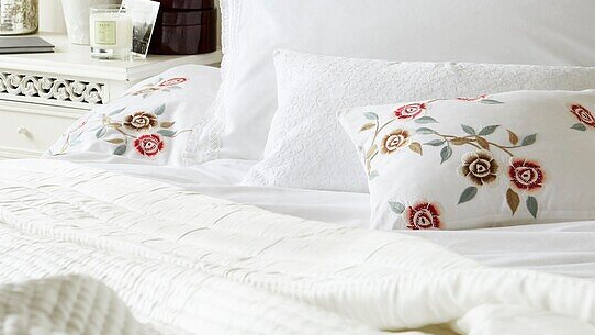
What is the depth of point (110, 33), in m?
2.809
